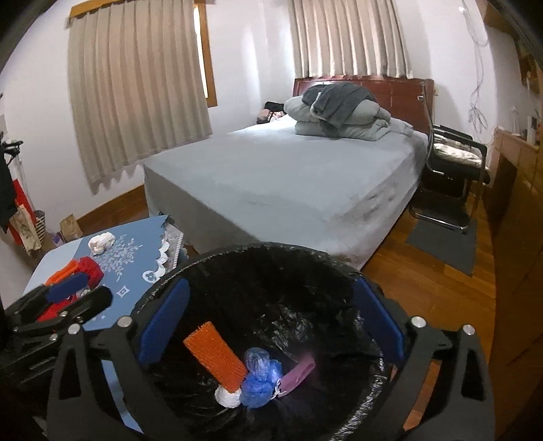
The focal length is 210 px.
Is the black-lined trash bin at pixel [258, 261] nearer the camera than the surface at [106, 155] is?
yep
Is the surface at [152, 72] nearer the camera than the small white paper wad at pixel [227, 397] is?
nope
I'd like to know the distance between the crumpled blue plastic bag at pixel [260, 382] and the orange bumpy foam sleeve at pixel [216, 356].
8.9 cm
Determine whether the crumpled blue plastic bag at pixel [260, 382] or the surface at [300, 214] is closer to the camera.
the crumpled blue plastic bag at pixel [260, 382]
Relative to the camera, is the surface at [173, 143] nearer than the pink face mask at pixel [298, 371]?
nope
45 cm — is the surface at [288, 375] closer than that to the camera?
yep
